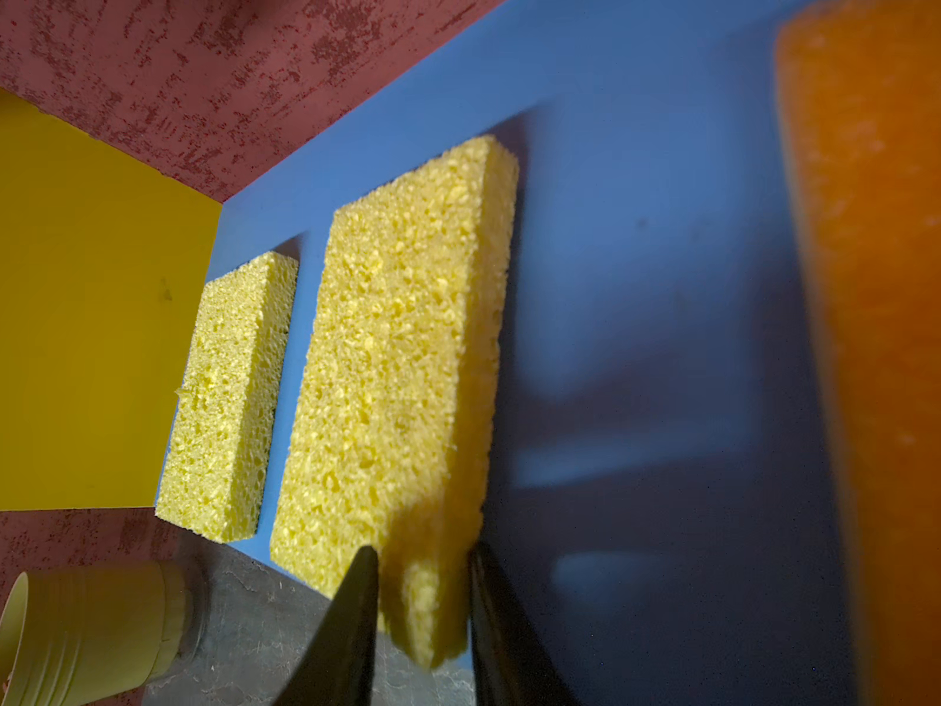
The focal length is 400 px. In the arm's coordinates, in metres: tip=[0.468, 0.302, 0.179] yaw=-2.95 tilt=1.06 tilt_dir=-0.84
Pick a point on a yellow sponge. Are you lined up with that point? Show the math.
Yellow sponge: pixel (390, 437)
Going straight down, the gripper lands at: (412, 569)
Gap right in the picture ≈ -0.004 m
Gap up in the picture ≈ 0.029 m
Picture right, in the arm's axes = (cos(yaw), sin(yaw)) = (cos(-2.95), sin(-2.95)) = (-0.982, -0.190)
Picture up, in the arm's axes = (-sin(yaw), cos(yaw)) = (0.190, -0.982)
Move = gap right · picture right + gap up · picture up = -0.004 · (-0.982, -0.190) + 0.029 · (0.190, -0.982) = (0.009, -0.028) m
Goal = tip + move = (0.468, 0.302) + (0.009, -0.028) = (0.477, 0.274) m
Distance to move = √(0.009² + (-0.028)²) = 0.029 m
Lined up (within 0.02 m)? 0.029 ≥ 0.02, so no
